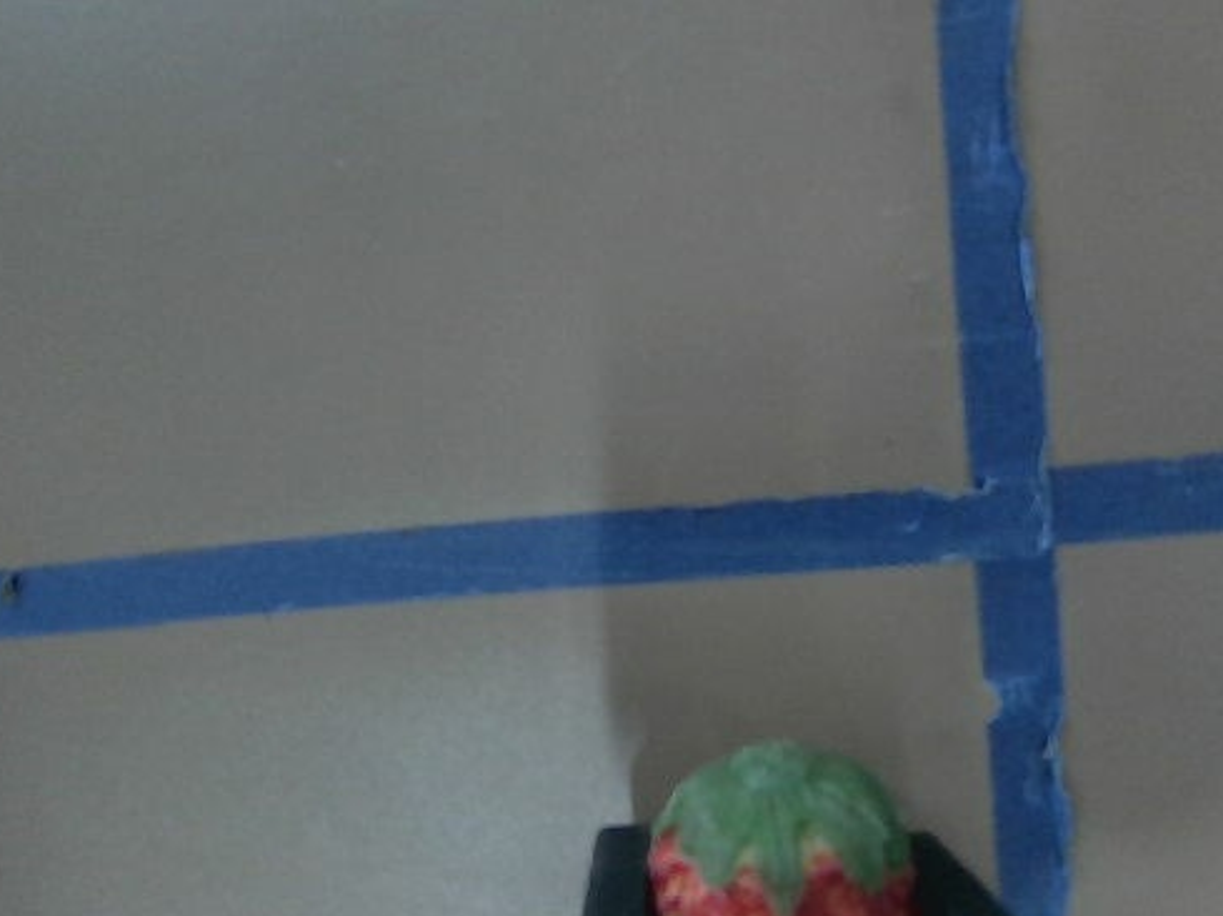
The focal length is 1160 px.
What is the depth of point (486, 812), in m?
0.159
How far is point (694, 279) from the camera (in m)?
0.145
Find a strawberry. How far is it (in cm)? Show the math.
Location: (779, 852)
Opposite edges: (654, 895), (911, 895)
Apparent size = 911 - 654 = 257 px
Real size ~ 3.0 cm
Depth = focal length * real size / apparent size = 1160 * 3.0 / 257 = 13.5 cm
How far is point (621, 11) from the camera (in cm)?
14.1
